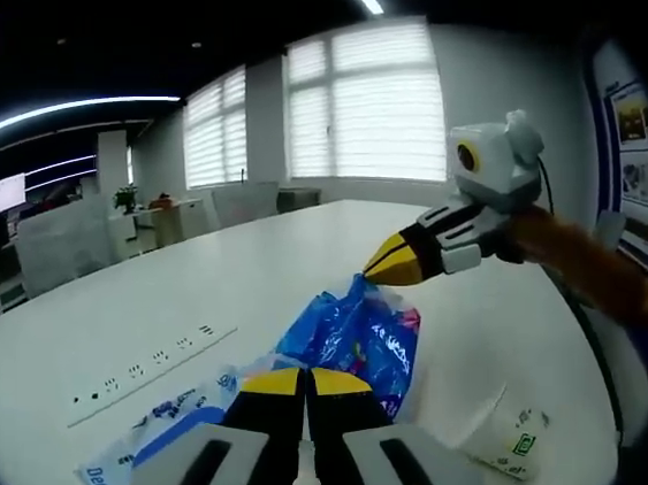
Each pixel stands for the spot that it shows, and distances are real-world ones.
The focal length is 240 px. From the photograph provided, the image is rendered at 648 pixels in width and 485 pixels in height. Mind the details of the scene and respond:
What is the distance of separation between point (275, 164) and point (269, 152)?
18.7 centimetres

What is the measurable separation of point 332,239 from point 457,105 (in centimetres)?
188.0

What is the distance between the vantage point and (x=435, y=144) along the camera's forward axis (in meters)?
1.85

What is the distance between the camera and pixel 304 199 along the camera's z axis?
2.18m

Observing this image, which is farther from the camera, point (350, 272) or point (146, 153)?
point (146, 153)

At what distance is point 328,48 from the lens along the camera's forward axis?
203.9 cm

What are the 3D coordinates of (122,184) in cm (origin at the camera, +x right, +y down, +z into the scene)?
(-416.1, -129.6, 367.2)

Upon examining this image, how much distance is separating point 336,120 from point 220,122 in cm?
200.4

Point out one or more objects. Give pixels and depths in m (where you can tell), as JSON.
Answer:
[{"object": "green label", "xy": [525, 444]}, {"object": "orange-brown sleeve", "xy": [591, 268]}, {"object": "crinkled blue plastic bag", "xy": [351, 341], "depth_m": 0.129}, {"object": "white bench", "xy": [177, 297], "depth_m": 0.398}, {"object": "flat white-and-blue printed wrapper", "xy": [150, 440]}]

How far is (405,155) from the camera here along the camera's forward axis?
2012 millimetres

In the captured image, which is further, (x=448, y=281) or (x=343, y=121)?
(x=343, y=121)

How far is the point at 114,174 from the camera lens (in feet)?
11.38

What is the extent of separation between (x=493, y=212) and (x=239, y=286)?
42.9 centimetres

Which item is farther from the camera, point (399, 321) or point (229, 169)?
point (229, 169)

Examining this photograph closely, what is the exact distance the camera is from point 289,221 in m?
1.07

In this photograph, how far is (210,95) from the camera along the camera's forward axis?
315.4 cm

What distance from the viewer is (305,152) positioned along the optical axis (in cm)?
251.2

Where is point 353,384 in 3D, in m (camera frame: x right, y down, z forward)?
(0.013, 0.057, 0.086)
